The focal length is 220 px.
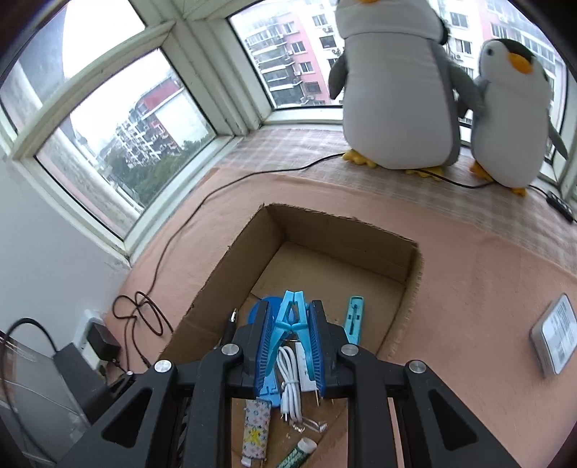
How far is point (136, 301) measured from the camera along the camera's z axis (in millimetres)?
308

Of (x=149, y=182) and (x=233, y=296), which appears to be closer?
(x=233, y=296)

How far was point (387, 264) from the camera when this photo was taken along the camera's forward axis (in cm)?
19.3

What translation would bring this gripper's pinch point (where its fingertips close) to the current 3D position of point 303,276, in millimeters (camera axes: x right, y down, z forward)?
(14, -8, 110)

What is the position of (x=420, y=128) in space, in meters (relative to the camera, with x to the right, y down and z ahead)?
(0.157, -0.147, 0.205)

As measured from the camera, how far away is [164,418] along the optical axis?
0.04 metres

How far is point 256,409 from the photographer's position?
156 millimetres

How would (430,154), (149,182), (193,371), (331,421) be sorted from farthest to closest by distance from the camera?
(149,182)
(430,154)
(331,421)
(193,371)

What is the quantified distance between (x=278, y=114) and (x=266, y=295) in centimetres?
44.9

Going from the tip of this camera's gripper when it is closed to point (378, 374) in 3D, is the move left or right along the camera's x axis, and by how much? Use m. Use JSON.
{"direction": "right", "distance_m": 0.027}

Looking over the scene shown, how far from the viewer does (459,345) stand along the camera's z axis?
14.8 centimetres

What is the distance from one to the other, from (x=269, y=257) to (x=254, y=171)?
0.21m

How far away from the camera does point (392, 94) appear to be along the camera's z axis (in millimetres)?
189

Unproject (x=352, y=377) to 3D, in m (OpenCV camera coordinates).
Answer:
(0.021, 0.043, 0.064)

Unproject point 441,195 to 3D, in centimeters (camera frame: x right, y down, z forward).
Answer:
(19.9, -7.1, 23.6)

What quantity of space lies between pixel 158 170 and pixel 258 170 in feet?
0.83

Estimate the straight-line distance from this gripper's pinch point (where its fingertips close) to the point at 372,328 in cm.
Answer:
10.0

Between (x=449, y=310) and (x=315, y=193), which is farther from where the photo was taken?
(x=315, y=193)

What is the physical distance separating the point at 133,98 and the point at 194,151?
21.8 cm

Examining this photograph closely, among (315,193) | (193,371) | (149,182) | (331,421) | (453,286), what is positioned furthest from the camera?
(149,182)

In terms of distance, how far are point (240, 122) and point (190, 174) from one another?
180 millimetres

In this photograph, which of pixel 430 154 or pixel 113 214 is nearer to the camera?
pixel 430 154

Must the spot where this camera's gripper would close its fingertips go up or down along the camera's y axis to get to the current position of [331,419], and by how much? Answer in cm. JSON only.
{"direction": "down", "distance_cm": 11.5}

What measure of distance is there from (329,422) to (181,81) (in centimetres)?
66.4

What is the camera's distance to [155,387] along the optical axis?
5.0 centimetres

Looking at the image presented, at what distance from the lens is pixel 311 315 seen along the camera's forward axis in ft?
0.33

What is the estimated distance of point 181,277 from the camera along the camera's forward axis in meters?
0.32
